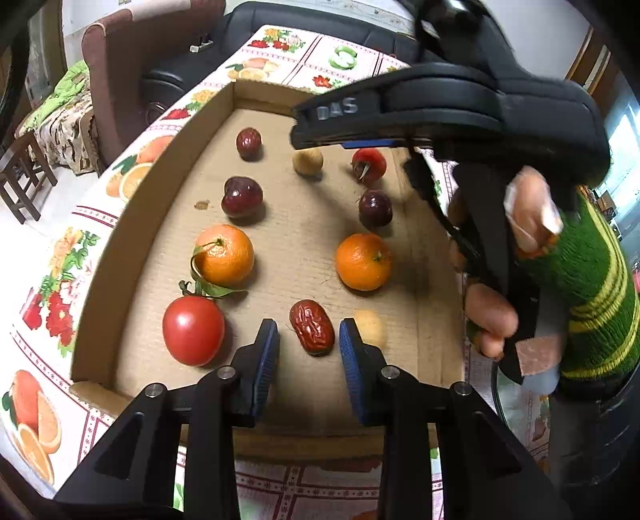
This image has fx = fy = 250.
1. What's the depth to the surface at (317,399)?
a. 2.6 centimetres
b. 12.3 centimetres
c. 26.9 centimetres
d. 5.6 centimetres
b.
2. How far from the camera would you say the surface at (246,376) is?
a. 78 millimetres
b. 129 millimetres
a.
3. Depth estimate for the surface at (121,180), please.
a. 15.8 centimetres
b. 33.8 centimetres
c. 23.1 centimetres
a.
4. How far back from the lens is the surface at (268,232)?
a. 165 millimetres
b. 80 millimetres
a.
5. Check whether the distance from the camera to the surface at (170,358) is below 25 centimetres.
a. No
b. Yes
b.
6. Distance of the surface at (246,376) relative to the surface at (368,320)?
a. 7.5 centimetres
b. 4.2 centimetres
a.
